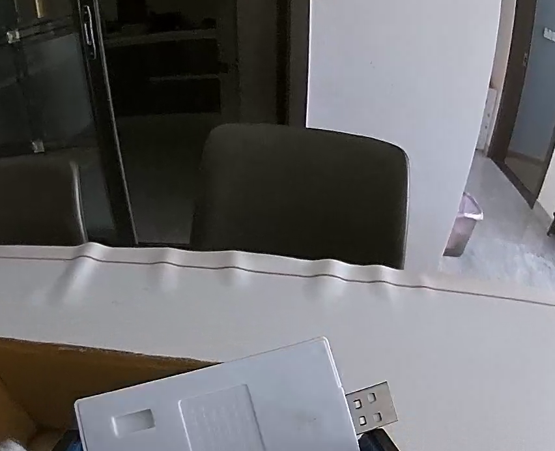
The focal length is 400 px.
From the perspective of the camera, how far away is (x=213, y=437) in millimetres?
93

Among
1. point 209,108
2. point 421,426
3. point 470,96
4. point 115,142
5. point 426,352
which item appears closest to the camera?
point 421,426

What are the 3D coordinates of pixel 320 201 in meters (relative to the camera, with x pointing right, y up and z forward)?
(0.074, 0.044, 0.703)

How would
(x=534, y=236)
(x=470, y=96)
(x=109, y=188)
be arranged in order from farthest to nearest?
(x=534, y=236) → (x=109, y=188) → (x=470, y=96)

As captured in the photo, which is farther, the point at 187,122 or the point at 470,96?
the point at 187,122

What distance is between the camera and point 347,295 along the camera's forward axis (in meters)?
0.512

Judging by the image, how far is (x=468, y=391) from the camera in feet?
1.286

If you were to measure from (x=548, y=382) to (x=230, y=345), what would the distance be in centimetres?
41.5

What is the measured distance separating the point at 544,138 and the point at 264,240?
132.37 inches

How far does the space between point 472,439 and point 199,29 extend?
9.915 feet

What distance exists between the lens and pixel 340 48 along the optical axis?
3.831 feet

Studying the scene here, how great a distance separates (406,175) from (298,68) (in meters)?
0.681

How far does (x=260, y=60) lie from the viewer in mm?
1411

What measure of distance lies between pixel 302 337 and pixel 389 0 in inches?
42.90

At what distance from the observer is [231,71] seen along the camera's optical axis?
1.474 meters

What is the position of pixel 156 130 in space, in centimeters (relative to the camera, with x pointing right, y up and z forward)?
(-93.4, 79.9, 307.4)

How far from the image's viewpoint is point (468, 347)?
1.470ft

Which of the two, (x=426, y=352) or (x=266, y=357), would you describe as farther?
(x=426, y=352)

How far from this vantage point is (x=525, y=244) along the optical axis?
211.4 centimetres

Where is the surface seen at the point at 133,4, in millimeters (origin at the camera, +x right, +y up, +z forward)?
(-984, 1757, 2598)

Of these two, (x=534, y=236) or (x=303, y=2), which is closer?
(x=303, y=2)

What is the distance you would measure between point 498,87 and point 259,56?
2629 mm

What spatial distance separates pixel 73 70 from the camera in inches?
52.67
